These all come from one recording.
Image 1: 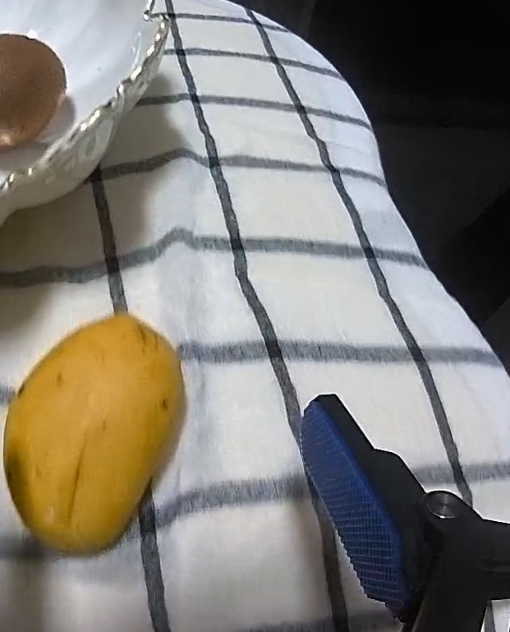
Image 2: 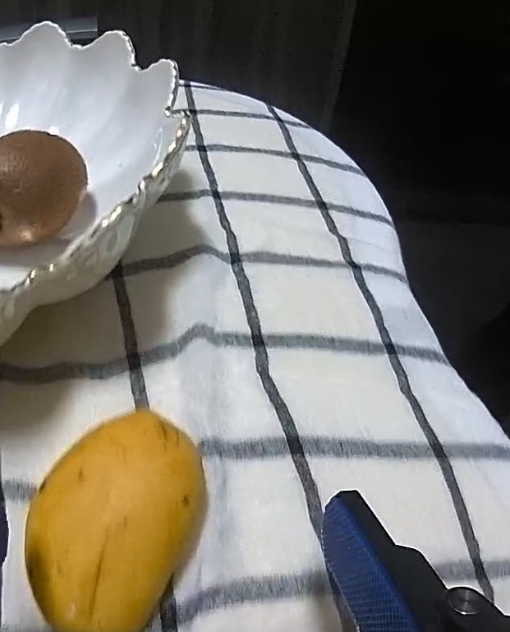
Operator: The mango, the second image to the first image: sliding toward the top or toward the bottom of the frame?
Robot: toward the top
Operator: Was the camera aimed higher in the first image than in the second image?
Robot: no
